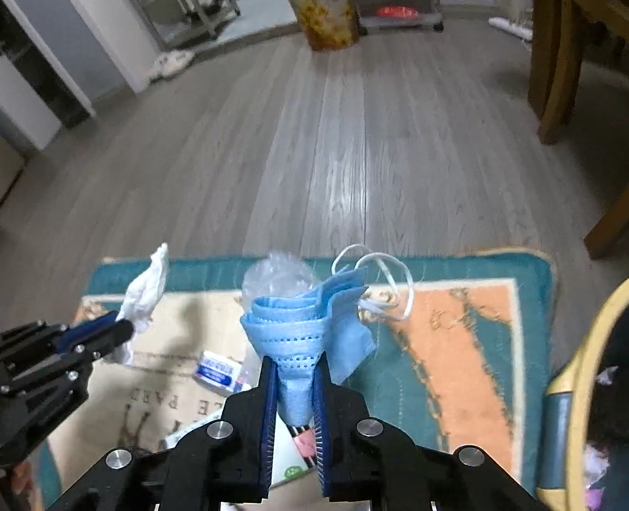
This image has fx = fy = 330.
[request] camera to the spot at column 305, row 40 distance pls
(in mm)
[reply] 1202 mm
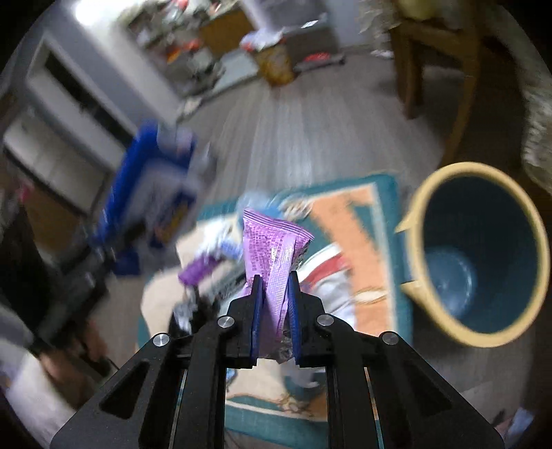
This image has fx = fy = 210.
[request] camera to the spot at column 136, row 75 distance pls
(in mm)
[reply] 1164 mm
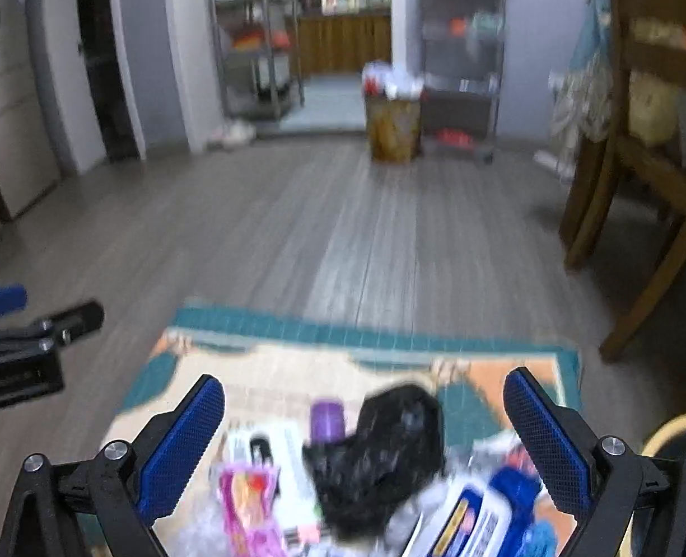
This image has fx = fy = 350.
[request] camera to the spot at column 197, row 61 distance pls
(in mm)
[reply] 1531 mm
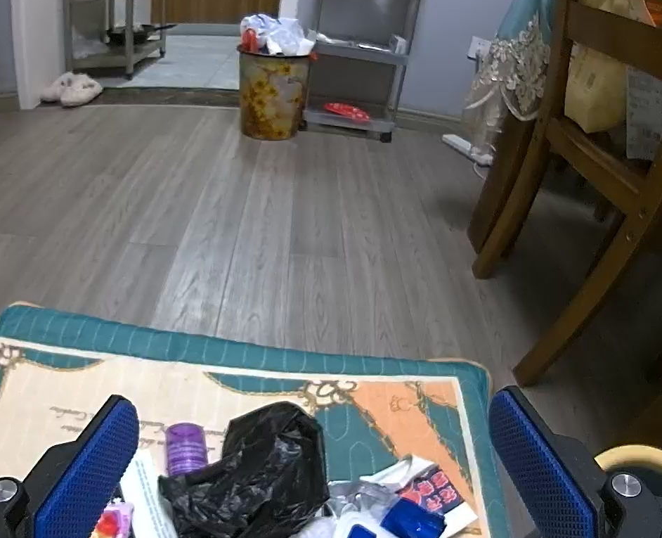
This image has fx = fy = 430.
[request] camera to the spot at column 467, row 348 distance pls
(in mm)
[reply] 775 mm
